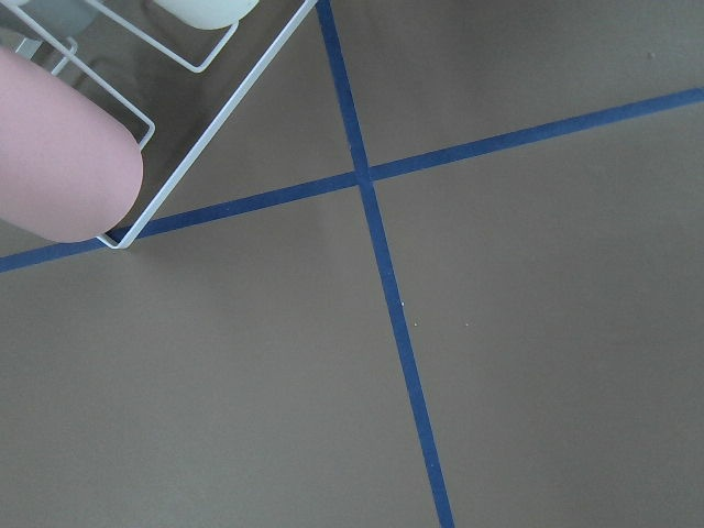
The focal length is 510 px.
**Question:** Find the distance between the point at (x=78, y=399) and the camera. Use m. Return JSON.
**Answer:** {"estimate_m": 0.354}

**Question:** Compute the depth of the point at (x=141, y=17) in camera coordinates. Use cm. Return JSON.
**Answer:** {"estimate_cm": 33.9}

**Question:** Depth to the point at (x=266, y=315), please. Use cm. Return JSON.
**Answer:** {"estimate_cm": 35.0}

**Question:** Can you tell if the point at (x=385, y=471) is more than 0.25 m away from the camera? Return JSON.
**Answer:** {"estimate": true}

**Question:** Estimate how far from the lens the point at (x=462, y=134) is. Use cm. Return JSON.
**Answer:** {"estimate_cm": 34.4}

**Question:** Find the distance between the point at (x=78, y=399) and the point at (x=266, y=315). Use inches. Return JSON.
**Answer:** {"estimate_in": 5.7}

